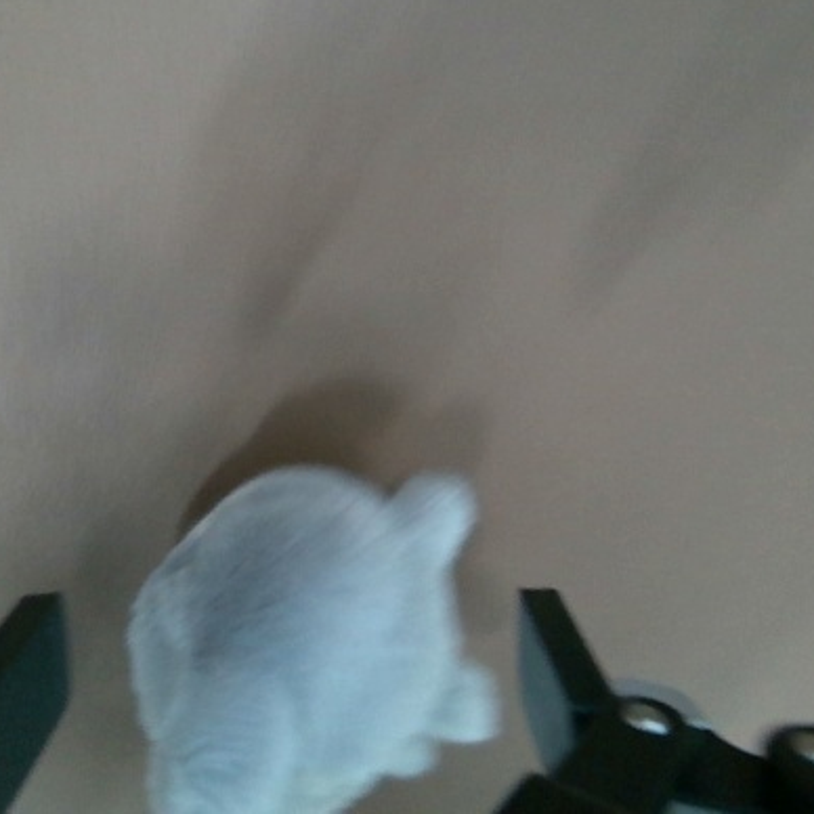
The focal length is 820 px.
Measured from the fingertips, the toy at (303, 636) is 1.0 centimetres away.
